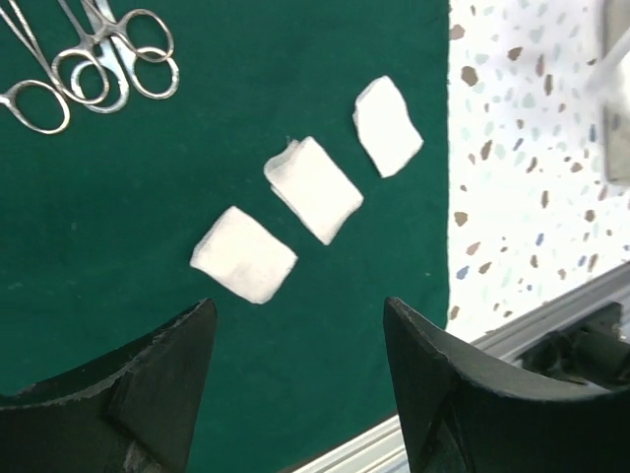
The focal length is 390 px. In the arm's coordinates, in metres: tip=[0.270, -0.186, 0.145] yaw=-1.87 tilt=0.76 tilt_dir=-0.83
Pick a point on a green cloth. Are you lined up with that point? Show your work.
Green cloth: at (110, 201)
Going straight down, the gripper lands at: (226, 241)
Gap right in the image ≈ -0.066 m
Gap up in the image ≈ 0.029 m
Image right, in the arm's axes = (cos(yaw), sin(yaw)) = (cos(-1.87), sin(-1.87)) = (-0.295, -0.956)
Image up, in the arm's axes = (-sin(yaw), cos(yaw)) = (0.956, -0.295)
Move = gap right × image right + gap up × image up = -0.066 × (-0.295, -0.956) + 0.029 × (0.956, -0.295) = (0.047, 0.055) m
New position = tip + move = (0.270, -0.186) + (0.047, 0.055) = (0.317, -0.131) m
Length of the move = √(0.047² + 0.055²) = 0.072 m
Lined up (within 0.02 m)? 0.072 ≥ 0.02, so no
